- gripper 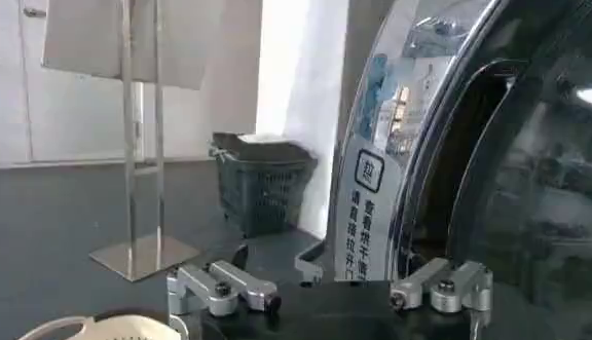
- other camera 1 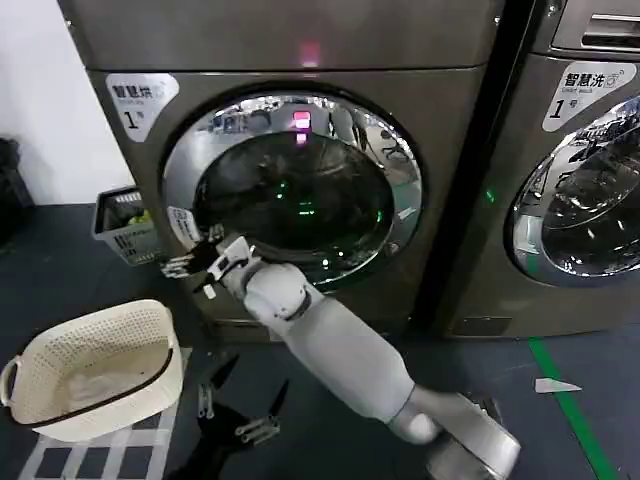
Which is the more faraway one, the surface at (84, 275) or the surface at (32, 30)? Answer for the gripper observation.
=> The surface at (32, 30) is the farther one.
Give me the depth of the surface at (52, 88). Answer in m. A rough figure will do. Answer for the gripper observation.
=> It's roughly 2.7 m from the lens.
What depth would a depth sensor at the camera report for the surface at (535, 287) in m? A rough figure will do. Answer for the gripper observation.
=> That's 0.2 m.
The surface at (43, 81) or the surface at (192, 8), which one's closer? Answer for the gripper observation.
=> The surface at (192, 8) is closest.
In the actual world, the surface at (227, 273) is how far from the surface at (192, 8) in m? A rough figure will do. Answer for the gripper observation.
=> Estimated: 1.5 m.
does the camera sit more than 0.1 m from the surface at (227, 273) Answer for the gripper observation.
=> Yes.
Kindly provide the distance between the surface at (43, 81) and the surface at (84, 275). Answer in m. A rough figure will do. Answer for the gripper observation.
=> Approximately 2.2 m.
